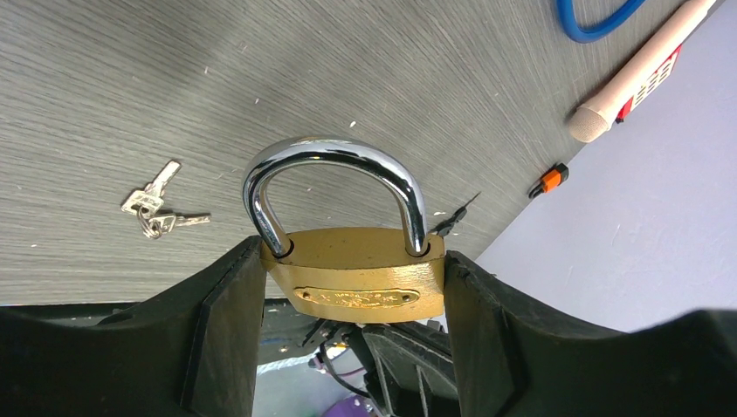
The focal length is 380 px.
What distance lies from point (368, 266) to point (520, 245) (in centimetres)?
66.4

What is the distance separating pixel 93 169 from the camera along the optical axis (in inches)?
7.52

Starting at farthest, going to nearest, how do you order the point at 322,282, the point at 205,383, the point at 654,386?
the point at 322,282 → the point at 205,383 → the point at 654,386

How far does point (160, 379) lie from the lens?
6.2 cm

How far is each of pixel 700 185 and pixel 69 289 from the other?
810mm

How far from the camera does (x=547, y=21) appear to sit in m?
0.342

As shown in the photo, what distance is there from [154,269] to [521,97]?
38.4 centimetres

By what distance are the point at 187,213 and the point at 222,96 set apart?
3.31 inches

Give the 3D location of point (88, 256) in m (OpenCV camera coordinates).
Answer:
(-0.167, 0.029, 0.222)

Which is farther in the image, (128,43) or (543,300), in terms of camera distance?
(543,300)

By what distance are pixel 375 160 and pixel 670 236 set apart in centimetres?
70.5

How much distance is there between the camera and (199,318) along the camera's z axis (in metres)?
0.078

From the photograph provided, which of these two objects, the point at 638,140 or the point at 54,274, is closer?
the point at 54,274

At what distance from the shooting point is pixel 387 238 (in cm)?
14.1

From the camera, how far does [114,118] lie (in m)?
0.181

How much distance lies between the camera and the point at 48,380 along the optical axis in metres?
0.044

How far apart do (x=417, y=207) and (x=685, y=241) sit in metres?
0.686

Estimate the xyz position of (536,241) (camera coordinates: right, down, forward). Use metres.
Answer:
(0.318, 0.062, 0.712)

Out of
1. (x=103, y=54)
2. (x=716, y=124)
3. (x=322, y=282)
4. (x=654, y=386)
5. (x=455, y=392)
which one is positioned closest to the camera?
(x=654, y=386)

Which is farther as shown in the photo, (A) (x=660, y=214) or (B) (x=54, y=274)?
(A) (x=660, y=214)

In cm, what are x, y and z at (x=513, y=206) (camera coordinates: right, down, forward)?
(24.7, -0.4, 64.5)

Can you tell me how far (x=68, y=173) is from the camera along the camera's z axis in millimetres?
185

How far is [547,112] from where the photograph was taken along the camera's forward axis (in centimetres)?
47.4
